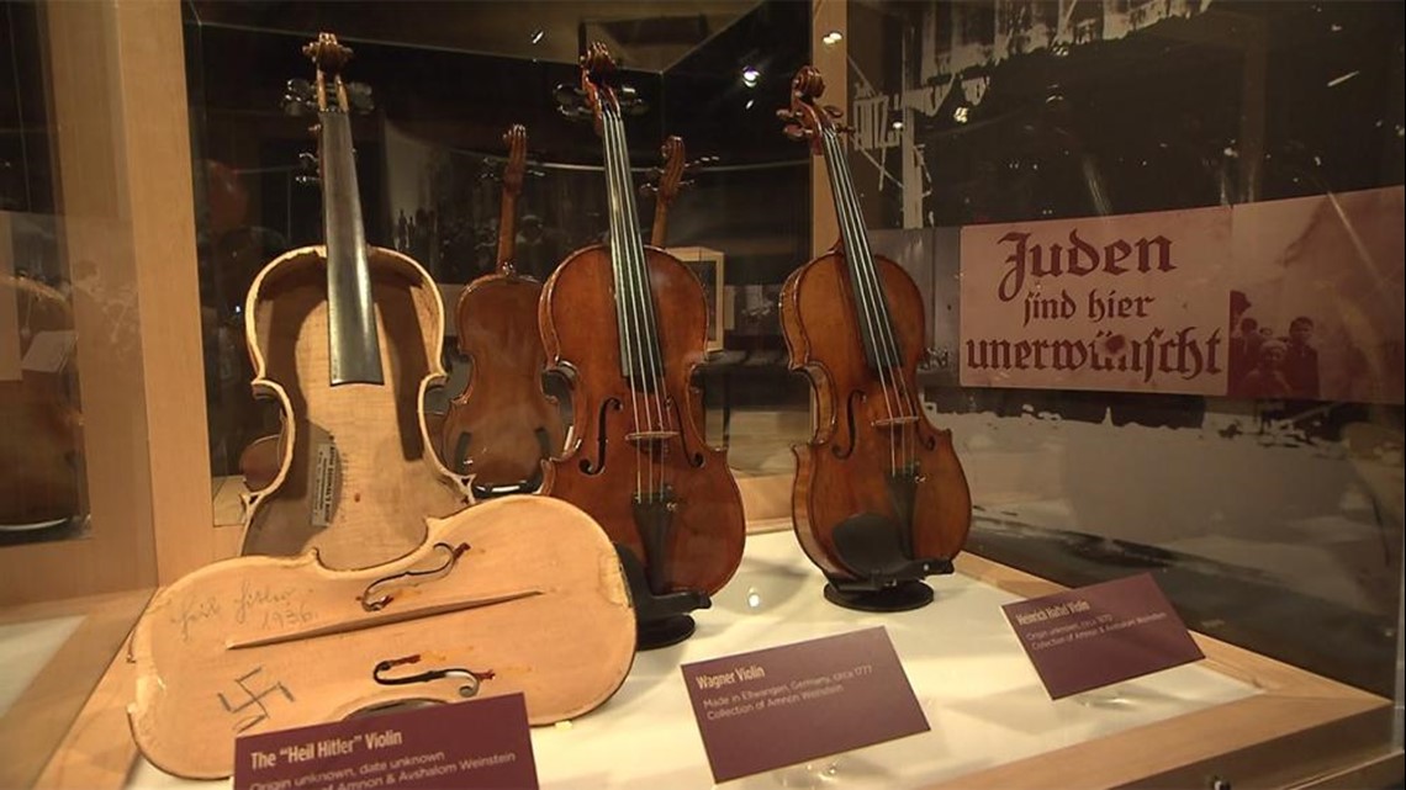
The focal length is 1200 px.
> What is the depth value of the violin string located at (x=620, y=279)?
The depth is 123cm.
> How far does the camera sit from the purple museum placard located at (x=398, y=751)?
It's 86cm away.
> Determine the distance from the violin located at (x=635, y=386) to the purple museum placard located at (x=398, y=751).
Around 47cm.
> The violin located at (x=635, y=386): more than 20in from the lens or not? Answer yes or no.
yes
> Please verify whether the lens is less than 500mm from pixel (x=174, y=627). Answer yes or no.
no
